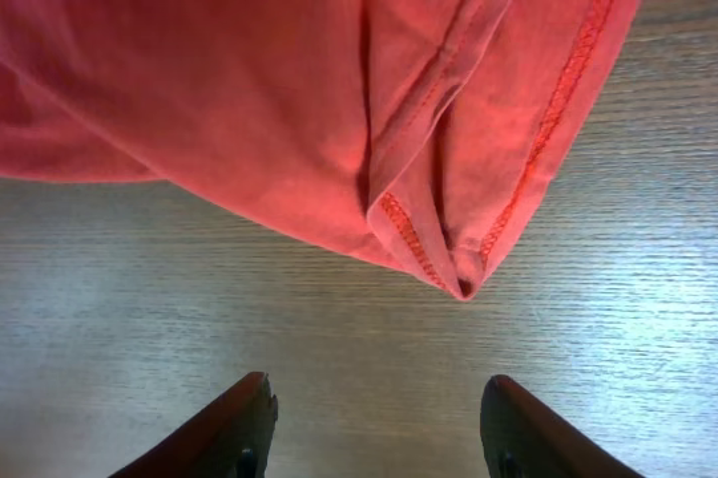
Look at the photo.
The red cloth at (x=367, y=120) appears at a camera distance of 155 mm.
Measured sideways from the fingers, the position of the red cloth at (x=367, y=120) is 4 mm left.
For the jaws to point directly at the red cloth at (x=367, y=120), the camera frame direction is up.
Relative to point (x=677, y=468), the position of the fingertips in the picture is higher.
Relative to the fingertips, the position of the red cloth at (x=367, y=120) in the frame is higher.
